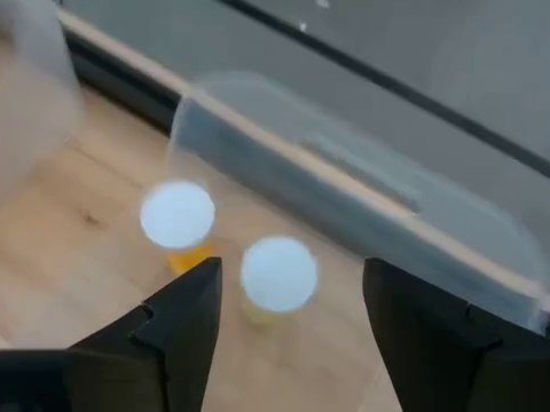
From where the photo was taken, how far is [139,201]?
0.20 metres

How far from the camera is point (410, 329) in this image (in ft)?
0.26

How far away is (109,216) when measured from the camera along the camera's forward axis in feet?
0.64

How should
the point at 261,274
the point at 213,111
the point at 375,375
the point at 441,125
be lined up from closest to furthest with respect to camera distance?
the point at 261,274
the point at 213,111
the point at 375,375
the point at 441,125

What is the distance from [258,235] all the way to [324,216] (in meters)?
0.04

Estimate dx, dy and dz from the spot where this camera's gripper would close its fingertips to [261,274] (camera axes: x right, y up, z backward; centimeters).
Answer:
(-1.2, -0.3, -1.0)

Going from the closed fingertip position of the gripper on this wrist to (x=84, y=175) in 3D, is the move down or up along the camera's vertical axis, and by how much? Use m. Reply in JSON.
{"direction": "up", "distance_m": 0.036}

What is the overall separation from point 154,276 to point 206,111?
86 millimetres

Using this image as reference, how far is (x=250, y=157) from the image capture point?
184 mm

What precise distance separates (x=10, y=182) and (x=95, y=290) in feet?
0.25

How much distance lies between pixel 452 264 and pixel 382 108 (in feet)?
3.27

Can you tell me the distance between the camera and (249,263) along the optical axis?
0.12 m

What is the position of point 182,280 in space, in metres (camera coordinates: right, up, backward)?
(-0.022, -0.018, -0.086)

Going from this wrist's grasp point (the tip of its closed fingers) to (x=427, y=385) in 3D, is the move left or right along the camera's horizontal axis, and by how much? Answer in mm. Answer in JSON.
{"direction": "right", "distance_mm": 23}

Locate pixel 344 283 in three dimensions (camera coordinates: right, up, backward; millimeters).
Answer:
(36, -41, -196)

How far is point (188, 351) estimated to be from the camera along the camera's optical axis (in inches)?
2.82

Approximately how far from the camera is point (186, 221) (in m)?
0.13

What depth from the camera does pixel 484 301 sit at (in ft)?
0.60

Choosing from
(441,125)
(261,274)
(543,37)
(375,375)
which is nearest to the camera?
(261,274)

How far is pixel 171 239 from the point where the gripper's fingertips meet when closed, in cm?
4.6

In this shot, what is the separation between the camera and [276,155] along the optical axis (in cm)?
17.9

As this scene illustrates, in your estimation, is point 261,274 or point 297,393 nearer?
point 261,274

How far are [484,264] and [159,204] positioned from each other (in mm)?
153

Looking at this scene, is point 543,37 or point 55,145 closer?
point 55,145

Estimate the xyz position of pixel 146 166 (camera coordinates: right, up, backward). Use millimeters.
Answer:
(-74, 22, -209)

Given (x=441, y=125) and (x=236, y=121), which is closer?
(x=236, y=121)

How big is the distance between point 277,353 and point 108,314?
0.276 feet
